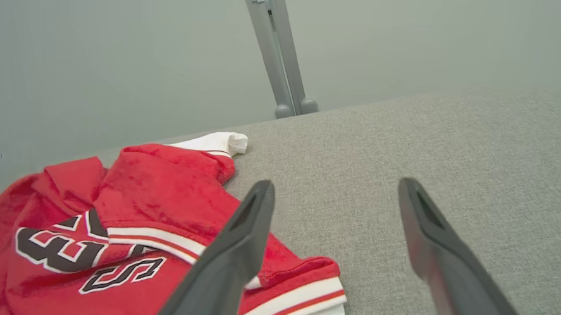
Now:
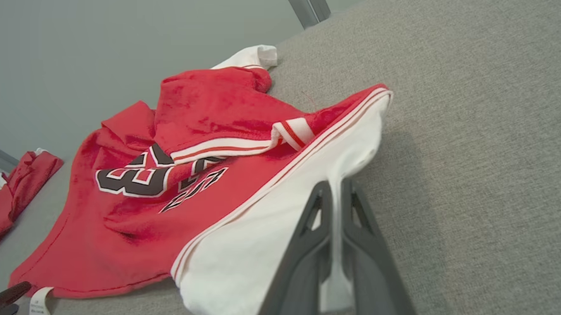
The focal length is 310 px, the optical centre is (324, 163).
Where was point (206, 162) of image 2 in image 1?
[145, 249]
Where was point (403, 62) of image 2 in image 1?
[361, 193]
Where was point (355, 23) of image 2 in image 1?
[327, 133]
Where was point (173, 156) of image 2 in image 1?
[110, 232]
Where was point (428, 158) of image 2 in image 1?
[368, 308]
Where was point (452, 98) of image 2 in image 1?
[398, 247]
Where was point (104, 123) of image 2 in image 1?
[47, 169]
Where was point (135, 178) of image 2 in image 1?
[62, 250]
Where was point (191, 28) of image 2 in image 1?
[169, 77]
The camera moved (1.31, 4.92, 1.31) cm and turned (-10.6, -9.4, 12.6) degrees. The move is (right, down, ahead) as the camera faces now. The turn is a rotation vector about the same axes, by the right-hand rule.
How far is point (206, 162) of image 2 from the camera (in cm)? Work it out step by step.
In image 1: (145, 249)
Lens distortion: small
Corrected for the turn = (145, 249) rotated by (10.6, 9.4, -12.6) degrees = (227, 214)
Parallax in y = 214 - 162 = 52 px
Pixels from centre = 214 - 163 = 51 px
Depth = (focal length * move down - pixels from centre * move ahead) / parallax = (310 * 4.92 - 51 * 1.31) / 52 = (1525.2 - 66.81) / 52 = 1458.39 / 52 = 28.0 cm
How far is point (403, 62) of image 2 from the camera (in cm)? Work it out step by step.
In image 1: (361, 193)
Lens distortion: small
Corrected for the turn = (361, 193) rotated by (10.6, 9.4, -12.6) degrees = (413, 121)
Parallax in y = 121 - 62 = 59 px
Pixels from centre = 121 - 163 = -42 px
Depth = (focal length * move down - pixels from centre * move ahead) / parallax = (310 * 4.92 - (-42) * 1.31) / 59 = (1525.2 - (-55.02)) / 59 = 1580.22 / 59 = 26.8 cm
